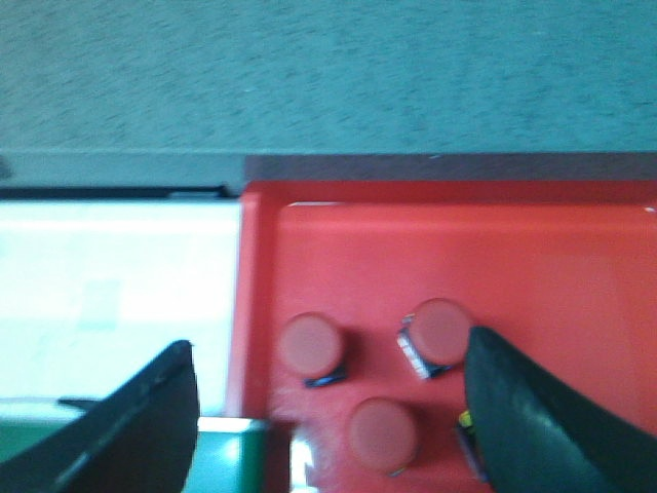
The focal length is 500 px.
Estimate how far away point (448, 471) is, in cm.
32.6
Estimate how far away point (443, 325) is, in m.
0.285
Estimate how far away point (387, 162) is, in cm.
31.3
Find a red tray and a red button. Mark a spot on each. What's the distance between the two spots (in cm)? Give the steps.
Red tray: at (548, 261), depth ≈ 36.8 cm
Red button: at (311, 344), depth ≈ 28.6 cm
Difference in the image plane ≈ 17.5 cm
Depth difference = 36.8 - 28.6 = 8.2 cm
Distance = sqrt(difference in the image plane^2 + depth difference^2) = sqrt(17.5^2 + 8.2^2) = 19.3 cm
